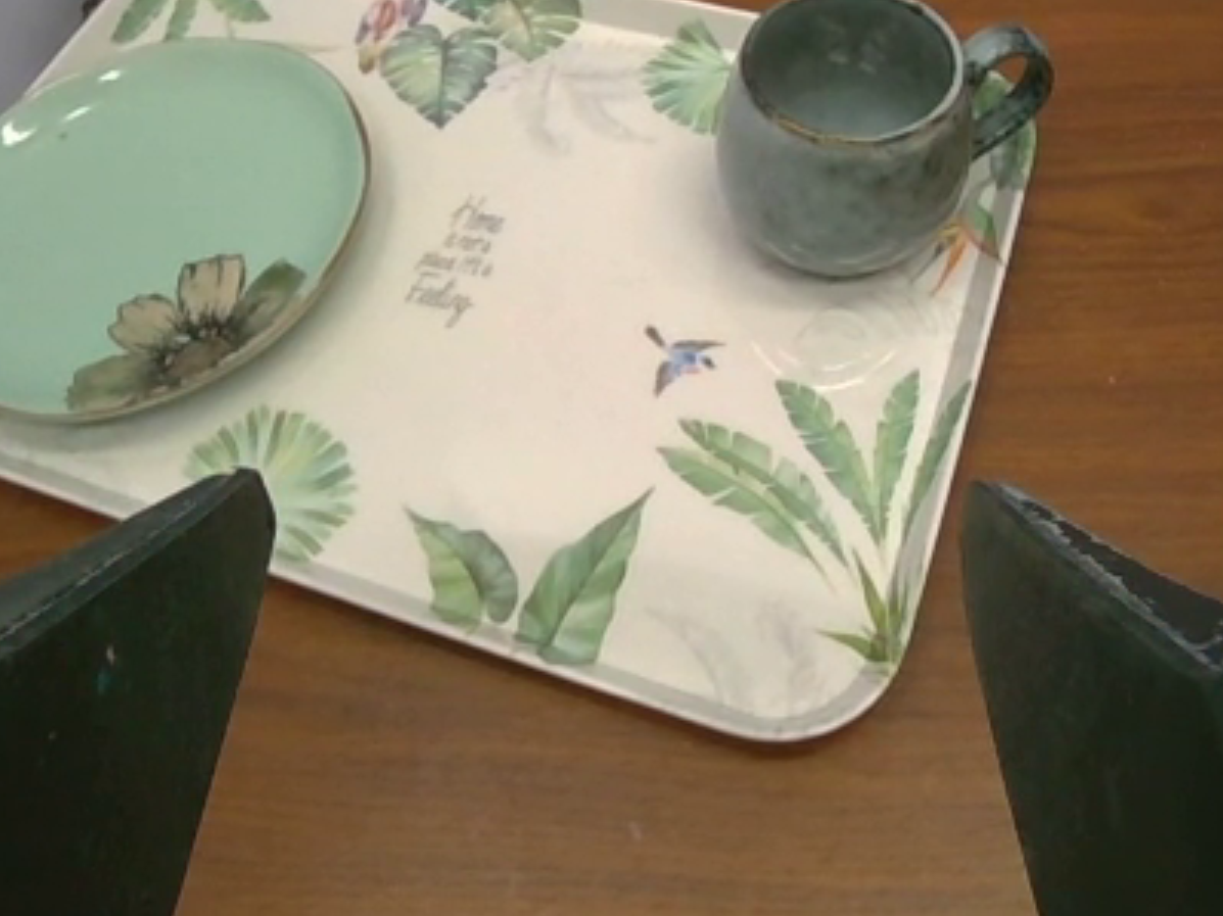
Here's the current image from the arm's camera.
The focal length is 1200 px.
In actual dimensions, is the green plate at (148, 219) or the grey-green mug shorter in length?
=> grey-green mug
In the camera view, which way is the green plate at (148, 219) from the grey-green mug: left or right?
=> left
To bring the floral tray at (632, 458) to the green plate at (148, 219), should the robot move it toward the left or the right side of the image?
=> left
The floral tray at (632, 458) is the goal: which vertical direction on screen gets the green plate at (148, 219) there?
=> down
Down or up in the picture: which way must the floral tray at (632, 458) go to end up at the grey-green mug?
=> up
